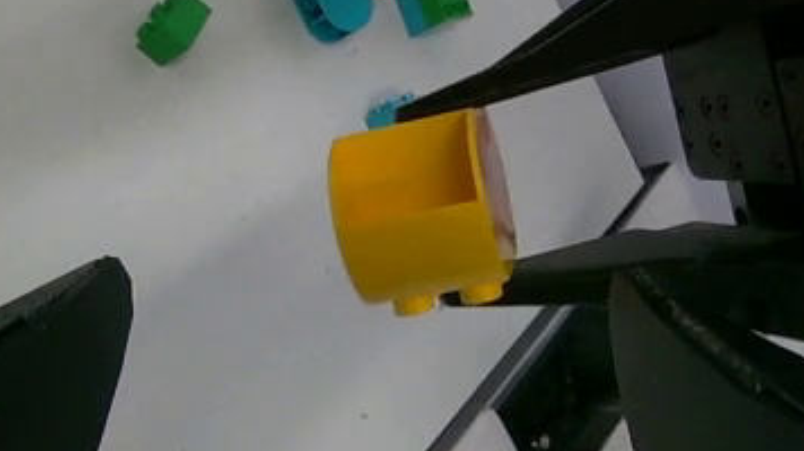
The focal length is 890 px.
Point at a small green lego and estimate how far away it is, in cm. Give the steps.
Pixel: (175, 21)
Endpoints: (145, 54), (199, 0)
Size in pixels = √((199 - 145)² + (54 - 0)²) = 76 px
Physical size ≈ 4.3 cm
Depth = focal length · physical size / size in pixels = 890 · 4.3 / 76 = 50.4 cm
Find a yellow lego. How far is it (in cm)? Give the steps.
Pixel: (421, 213)
Endpoints: (404, 124), (438, 295)
Size in pixels = √((438 - 404)² + (295 - 124)²) = 174 px
Physical size ≈ 3.7 cm
Depth = focal length · physical size / size in pixels = 890 · 3.7 / 174 = 18.9 cm
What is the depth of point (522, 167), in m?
0.73
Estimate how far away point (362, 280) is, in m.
0.19
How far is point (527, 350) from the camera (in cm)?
67.4
